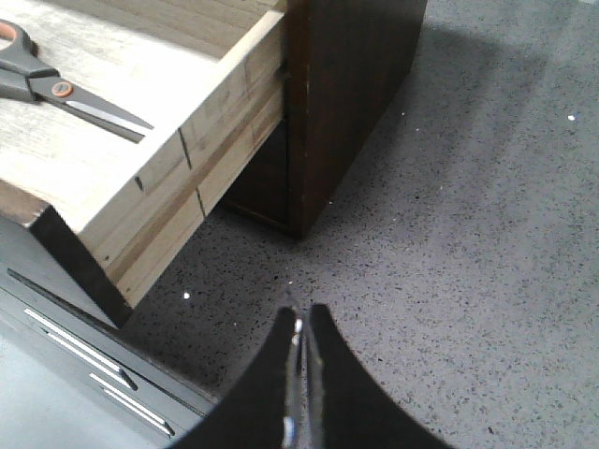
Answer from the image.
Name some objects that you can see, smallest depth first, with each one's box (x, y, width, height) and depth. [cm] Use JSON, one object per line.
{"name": "wooden drawer", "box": [0, 0, 285, 308], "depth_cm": 16.5}
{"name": "gray scissors", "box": [0, 19, 153, 124], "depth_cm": 26.1}
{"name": "dark brown wooden cabinet", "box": [226, 0, 200, 237], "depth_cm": 27.5}

